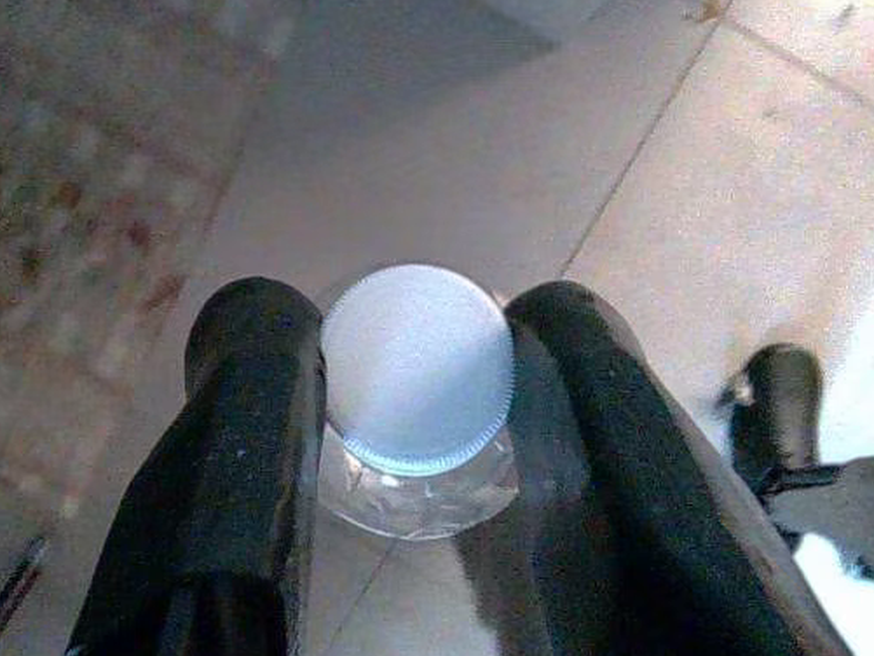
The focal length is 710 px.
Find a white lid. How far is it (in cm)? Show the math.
Pixel: (417, 339)
Edges: (409, 266), (429, 472)
Apparent size = sqrt((429 - 409)**2 + (472 - 266)**2) = 207 px
Actual size ~ 2.9 cm
Depth = focal length * actual size / apparent size = 710 * 2.9 / 207 = 9.9 cm
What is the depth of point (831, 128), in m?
0.604
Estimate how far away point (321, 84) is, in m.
0.633
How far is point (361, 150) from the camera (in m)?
0.638
